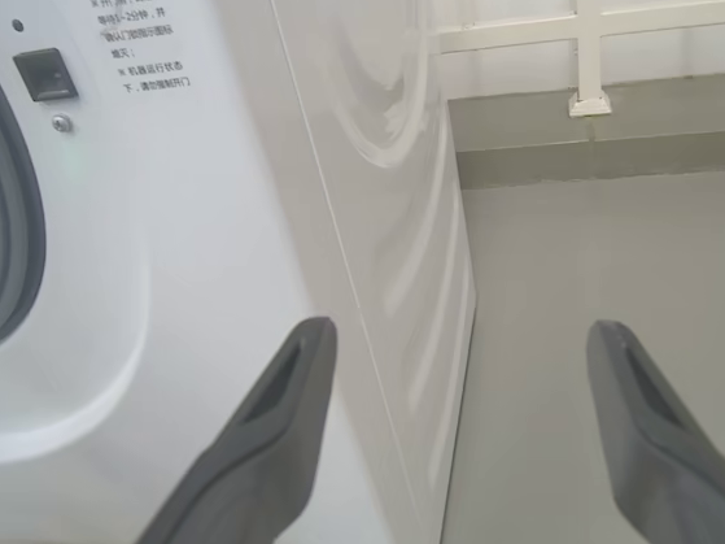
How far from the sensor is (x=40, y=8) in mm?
287

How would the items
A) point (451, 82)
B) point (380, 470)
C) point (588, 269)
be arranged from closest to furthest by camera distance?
point (380, 470), point (588, 269), point (451, 82)

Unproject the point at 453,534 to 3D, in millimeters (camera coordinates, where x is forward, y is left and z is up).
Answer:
(588, -84, -247)

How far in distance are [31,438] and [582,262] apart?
70.3 centimetres

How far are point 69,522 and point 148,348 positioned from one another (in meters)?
0.225

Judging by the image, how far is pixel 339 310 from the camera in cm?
35.4

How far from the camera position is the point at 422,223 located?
56.5 cm

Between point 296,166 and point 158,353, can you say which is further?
point 158,353

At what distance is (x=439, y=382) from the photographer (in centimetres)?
59.9

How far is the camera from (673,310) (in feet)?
2.516

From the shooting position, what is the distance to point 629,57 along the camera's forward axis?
119.8 cm

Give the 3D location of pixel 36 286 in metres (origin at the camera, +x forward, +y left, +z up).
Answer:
(0.392, 0.188, -0.009)

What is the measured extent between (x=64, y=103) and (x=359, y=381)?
0.684 feet

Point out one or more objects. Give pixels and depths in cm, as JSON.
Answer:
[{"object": "washing machine", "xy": [186, 221], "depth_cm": 30.9}, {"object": "grey gasket", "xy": [17, 195], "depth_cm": 34.8}]

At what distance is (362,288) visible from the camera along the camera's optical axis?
1.292 ft

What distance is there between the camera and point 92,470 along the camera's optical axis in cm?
45.0

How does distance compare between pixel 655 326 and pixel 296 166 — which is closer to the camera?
pixel 296 166

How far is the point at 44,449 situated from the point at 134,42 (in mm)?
306
